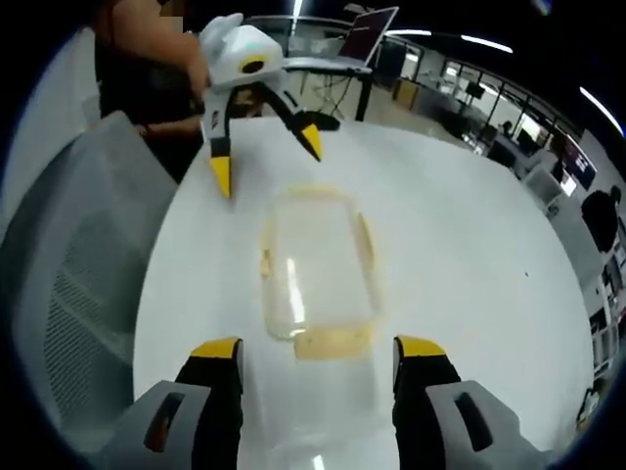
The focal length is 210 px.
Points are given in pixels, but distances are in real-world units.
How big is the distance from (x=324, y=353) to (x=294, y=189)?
0.682ft

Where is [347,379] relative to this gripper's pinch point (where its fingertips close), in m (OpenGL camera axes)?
(0.015, -0.058, -0.015)

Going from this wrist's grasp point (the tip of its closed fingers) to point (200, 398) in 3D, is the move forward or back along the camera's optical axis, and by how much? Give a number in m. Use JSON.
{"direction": "back", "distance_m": 0.079}

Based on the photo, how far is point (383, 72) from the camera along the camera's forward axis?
349.9cm

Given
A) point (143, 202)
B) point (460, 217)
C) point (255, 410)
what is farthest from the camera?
point (460, 217)

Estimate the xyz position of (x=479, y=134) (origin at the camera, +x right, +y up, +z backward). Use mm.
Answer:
(3627, 2363, -3047)

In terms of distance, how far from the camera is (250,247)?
0.212 meters

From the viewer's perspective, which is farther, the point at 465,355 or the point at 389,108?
the point at 389,108

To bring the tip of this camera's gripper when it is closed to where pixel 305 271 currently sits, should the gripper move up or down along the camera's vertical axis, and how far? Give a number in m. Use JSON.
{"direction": "up", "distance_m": 0.026}

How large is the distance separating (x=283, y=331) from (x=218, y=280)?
8.0 centimetres

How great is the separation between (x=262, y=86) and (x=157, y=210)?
0.705ft

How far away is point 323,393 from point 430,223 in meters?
0.258

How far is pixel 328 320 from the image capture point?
173 millimetres

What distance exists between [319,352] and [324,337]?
0.014 metres

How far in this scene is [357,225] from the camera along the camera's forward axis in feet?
0.809

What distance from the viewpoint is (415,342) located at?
0.303 feet

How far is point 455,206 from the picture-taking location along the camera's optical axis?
0.312m

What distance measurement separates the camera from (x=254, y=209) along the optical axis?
0.246 meters

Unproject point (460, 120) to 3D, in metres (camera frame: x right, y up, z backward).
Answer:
(3.123, 2.607, -3.106)

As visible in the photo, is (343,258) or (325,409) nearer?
(325,409)

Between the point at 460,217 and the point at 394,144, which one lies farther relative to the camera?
the point at 394,144

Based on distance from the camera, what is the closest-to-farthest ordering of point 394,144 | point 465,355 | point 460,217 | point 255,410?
point 255,410, point 465,355, point 460,217, point 394,144

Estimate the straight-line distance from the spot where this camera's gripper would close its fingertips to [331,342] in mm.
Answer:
44

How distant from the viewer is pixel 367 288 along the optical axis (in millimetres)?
197

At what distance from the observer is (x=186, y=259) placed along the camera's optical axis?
0.627 ft

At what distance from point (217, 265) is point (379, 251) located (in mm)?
175

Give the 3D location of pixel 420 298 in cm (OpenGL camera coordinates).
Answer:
(11.1, -6.0, -19.5)
